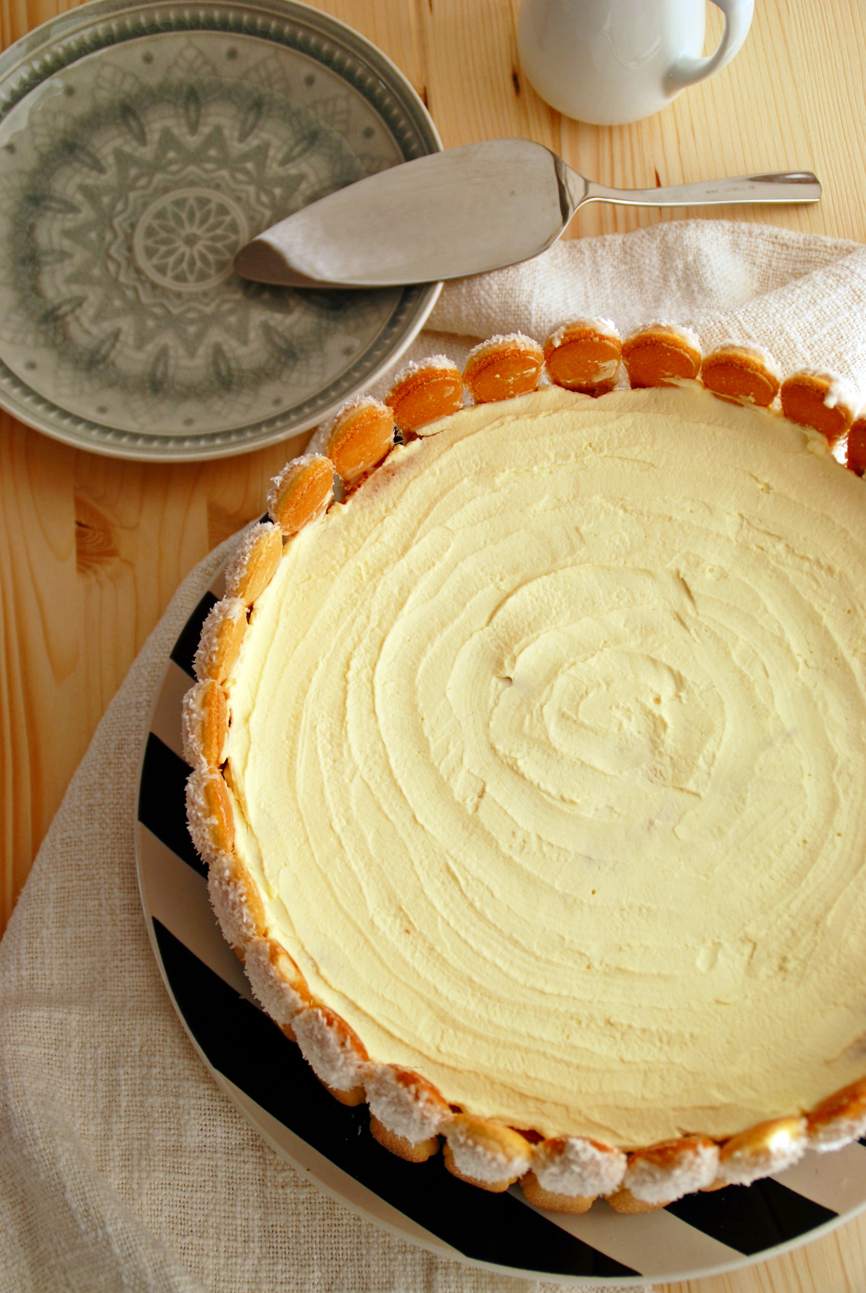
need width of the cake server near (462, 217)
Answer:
about 53 millimetres
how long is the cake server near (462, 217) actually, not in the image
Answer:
about 254 millimetres
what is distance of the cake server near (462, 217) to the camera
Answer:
about 667 millimetres
